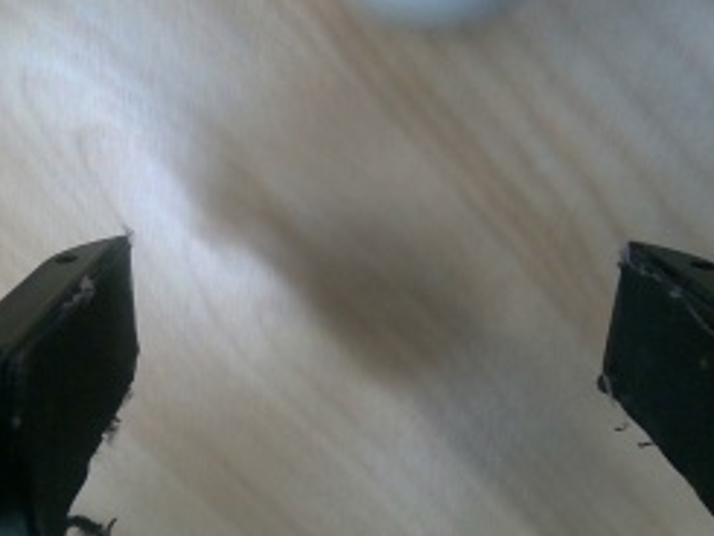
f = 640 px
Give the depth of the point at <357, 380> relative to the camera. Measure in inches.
approximately 5.5in
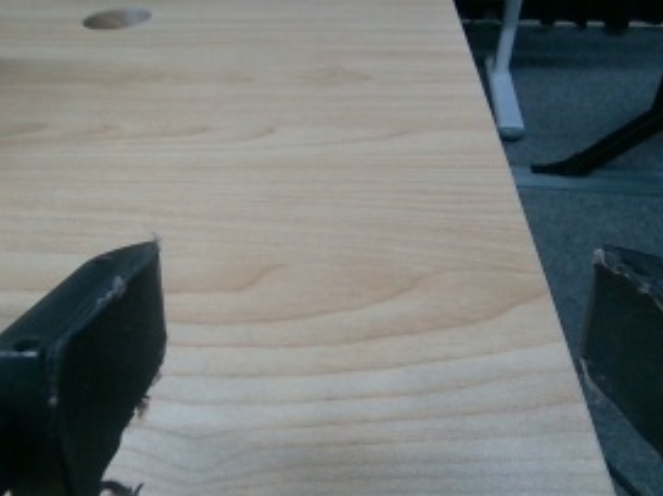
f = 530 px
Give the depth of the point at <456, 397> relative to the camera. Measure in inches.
approximately 5.8in
